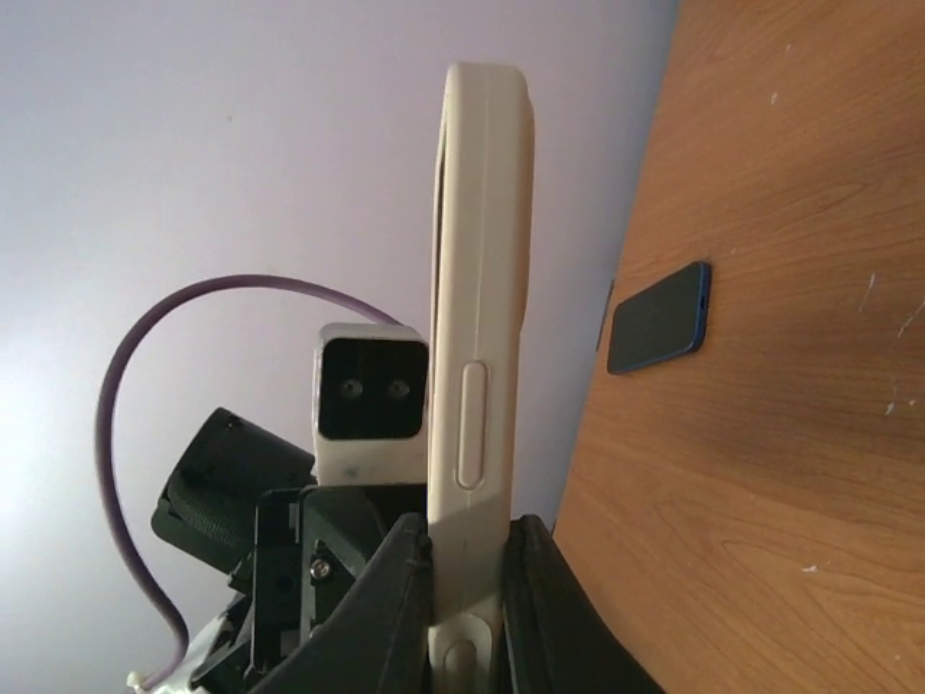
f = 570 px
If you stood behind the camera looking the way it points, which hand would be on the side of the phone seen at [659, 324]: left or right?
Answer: Right
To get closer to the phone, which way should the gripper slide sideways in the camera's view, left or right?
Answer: Right
